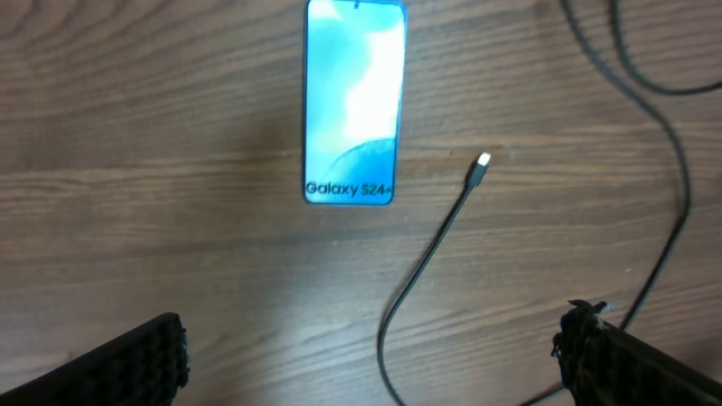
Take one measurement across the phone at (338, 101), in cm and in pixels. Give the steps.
Physical span: about 7.7 cm
Opposite edges: (302, 101), (400, 103)
Span in the image = sqrt((400 - 302)^2 + (103 - 101)^2) = 98 px
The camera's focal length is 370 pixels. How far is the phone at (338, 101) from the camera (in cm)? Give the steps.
Depth = focal length * physical span / span in the image = 370 * 7.7 / 98 = 29.1 cm
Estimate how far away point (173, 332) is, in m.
0.087
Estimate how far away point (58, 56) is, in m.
0.267
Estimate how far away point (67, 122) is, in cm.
27.8
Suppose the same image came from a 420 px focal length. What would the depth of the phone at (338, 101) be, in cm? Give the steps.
Depth = focal length * physical span / span in the image = 420 * 7.7 / 98 = 33.0 cm
